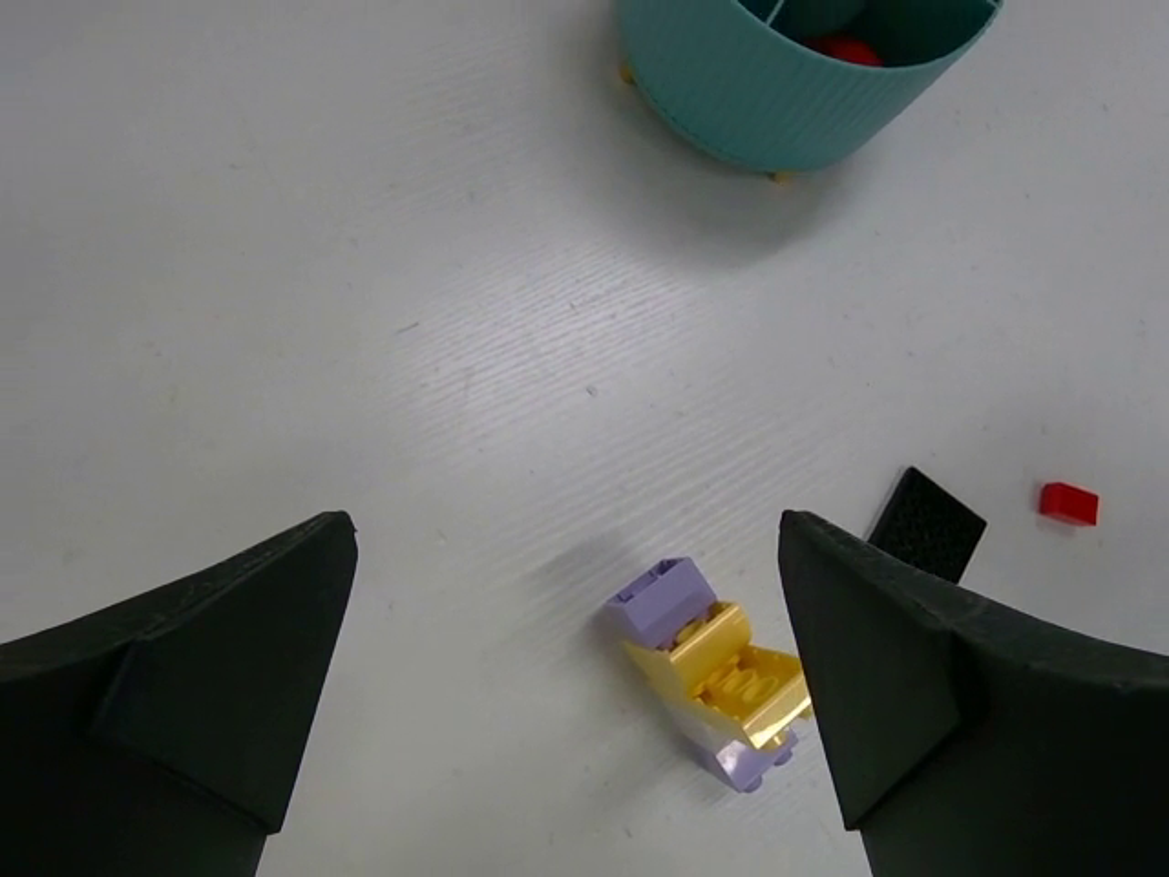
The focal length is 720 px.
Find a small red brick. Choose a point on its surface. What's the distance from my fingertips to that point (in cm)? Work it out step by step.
Where the fingertips would meet: pixel (561, 526), depth ≈ 14.9 cm
Small red brick: pixel (1069, 503), depth ≈ 34.6 cm
Forward = object depth - fingertip depth = 34.6 - 14.9 = 19.7 cm
Right of the fingertips ≈ 24.0 cm
Down from the fingertips ≈ 1.0 cm
Straight-line distance = √(forward² + right² + down²) = √(19.7² + 24.0² + 1.0²) = 31.1 cm
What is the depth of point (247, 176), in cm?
29.5
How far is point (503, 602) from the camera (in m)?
0.29
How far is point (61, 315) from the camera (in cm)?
27.0
